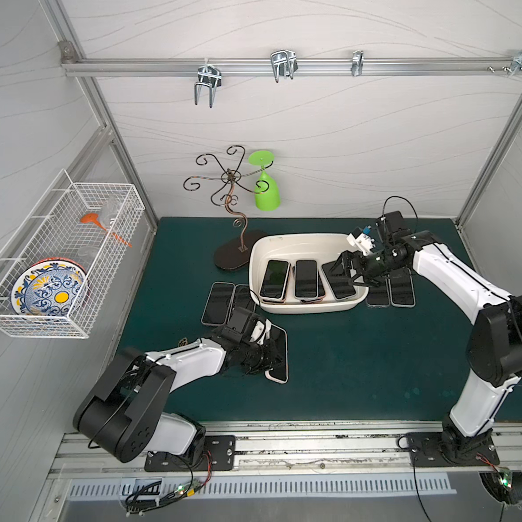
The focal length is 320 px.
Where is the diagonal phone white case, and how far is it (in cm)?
(401, 294), 100.8 cm
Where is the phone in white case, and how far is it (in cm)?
(374, 298), 101.2 cm
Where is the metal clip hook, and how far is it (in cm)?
(284, 62), 78.5 cm
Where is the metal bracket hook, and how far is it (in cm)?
(519, 58), 78.1 cm
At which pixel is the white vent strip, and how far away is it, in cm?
(431, 484), 71.6 cm
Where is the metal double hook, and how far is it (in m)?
(207, 74), 0.799 m
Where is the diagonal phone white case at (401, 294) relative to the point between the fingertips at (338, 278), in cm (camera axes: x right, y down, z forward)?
21.6, 6.1, 13.6
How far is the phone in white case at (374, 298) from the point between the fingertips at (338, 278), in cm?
20.6
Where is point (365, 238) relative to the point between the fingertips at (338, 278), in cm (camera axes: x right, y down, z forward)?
6.7, -10.7, -3.4
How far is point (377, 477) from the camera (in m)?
0.722
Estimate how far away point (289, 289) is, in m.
1.033
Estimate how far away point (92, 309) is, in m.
0.621
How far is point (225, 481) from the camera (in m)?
0.718
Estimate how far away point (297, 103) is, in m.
0.923
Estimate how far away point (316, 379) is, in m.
0.863
